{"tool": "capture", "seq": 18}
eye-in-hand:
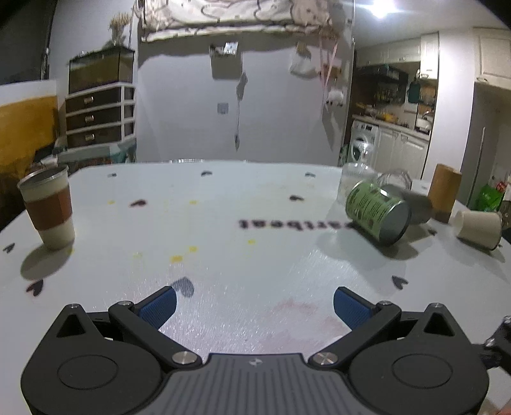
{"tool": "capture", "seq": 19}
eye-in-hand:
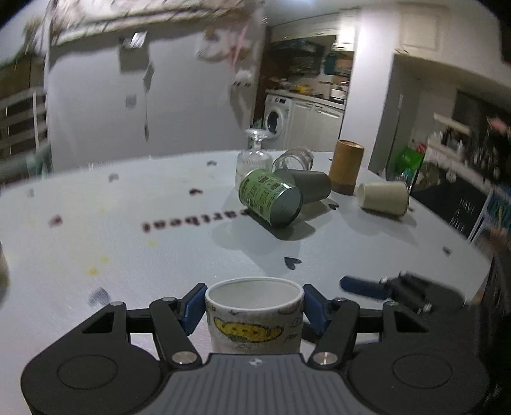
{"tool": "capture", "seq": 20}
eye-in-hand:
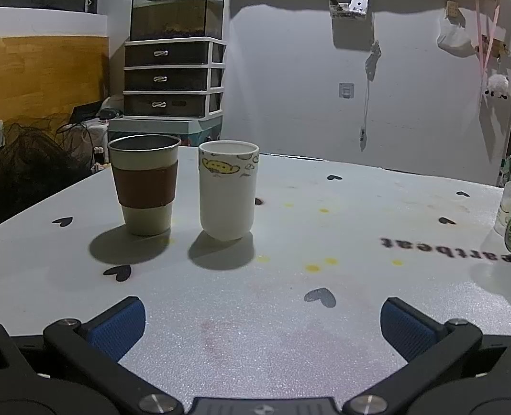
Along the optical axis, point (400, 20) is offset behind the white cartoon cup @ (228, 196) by sixty-eight centimetres.
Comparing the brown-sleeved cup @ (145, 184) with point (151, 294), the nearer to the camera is point (151, 294).
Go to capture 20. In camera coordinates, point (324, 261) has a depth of thirty-five centimetres.
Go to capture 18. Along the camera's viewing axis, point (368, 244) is thirty-one centimetres out.
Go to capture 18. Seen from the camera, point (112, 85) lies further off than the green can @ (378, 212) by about forty-five centimetres.
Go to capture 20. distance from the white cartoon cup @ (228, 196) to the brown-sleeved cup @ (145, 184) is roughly nine centimetres
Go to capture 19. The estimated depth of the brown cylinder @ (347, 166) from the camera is forty-eight centimetres.
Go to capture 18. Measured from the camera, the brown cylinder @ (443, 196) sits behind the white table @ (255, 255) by ten centimetres.
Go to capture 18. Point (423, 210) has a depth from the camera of thirty-four centimetres.
